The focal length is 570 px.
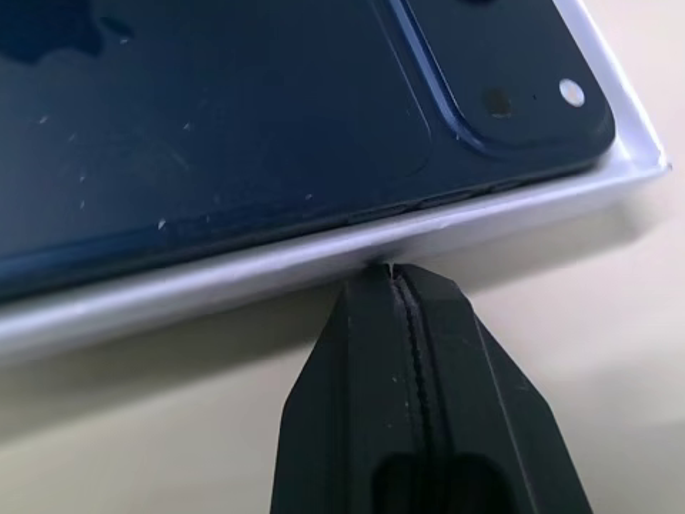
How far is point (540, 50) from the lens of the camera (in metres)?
0.112

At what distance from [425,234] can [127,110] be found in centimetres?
4.9

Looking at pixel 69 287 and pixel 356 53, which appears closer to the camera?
pixel 69 287

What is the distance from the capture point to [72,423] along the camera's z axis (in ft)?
0.275

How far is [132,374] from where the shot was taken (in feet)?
0.285

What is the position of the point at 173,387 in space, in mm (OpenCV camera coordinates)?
(-26, 20, 88)

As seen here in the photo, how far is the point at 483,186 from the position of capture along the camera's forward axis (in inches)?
3.76

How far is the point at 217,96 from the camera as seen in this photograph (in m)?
0.083

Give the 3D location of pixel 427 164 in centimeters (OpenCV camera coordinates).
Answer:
(1.4, -1.5, 9.2)

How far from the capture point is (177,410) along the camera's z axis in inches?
3.41

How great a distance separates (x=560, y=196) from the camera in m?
0.105

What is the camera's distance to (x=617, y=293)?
4.78 inches

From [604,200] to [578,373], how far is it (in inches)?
1.46

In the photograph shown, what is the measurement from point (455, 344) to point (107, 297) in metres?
0.045

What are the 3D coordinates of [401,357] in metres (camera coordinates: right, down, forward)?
(0.007, 0.012, 0.068)

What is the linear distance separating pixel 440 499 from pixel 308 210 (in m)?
0.042

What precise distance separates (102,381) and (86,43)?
0.050m

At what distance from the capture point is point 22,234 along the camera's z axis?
0.225 feet

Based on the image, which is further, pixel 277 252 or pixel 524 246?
pixel 524 246

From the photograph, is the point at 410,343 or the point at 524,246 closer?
the point at 410,343
